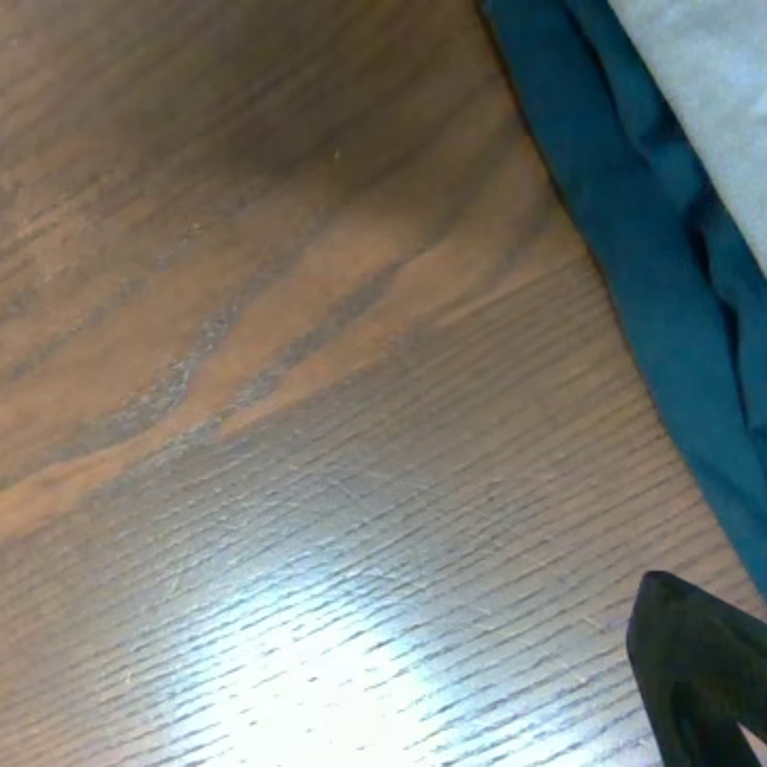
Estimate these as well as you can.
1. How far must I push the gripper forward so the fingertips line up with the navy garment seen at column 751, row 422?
10 cm
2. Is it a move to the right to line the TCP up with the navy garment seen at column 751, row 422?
Yep
